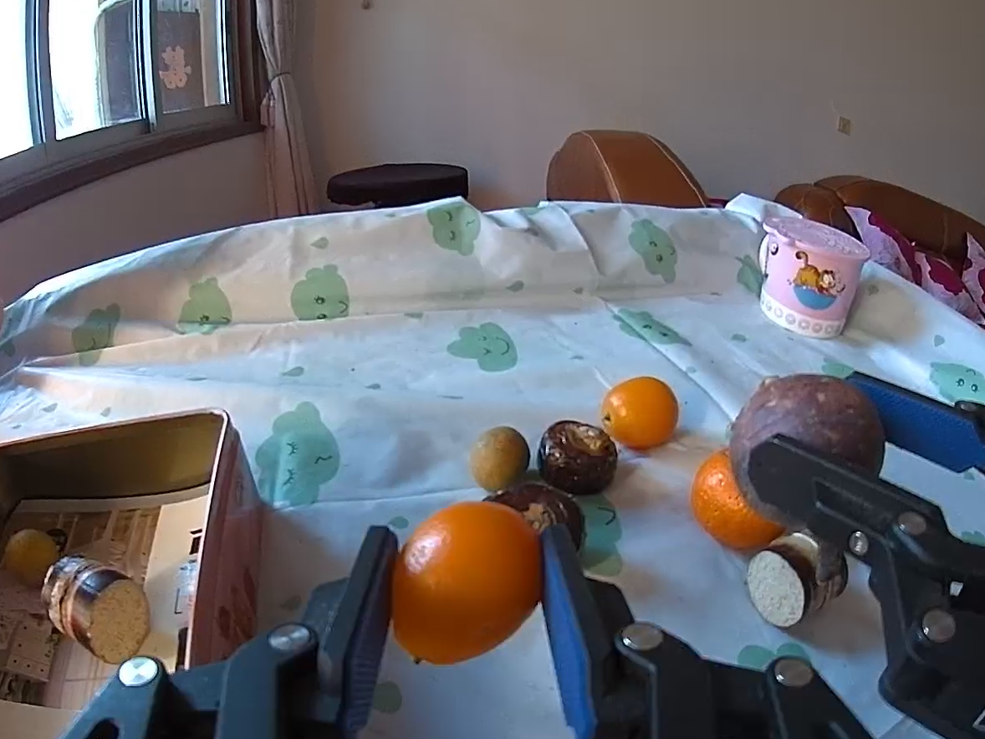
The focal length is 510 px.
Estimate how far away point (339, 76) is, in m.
2.042
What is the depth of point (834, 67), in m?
1.681
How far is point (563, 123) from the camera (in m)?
2.128
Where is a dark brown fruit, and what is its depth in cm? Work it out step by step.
Pixel: (575, 456)
Opposite edges: (537, 448), (615, 468)
Span in pixels = sqrt((615 - 537)^2 + (468 - 448)^2) = 81 px
Actual span ≈ 3.6 cm
Distance = focal length * actual span / span in pixels = 510 * 3.6 / 81 = 22.7 cm
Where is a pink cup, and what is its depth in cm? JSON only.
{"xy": [813, 263], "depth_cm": 33.1}
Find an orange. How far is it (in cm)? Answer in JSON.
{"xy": [469, 569], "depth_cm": 10.2}
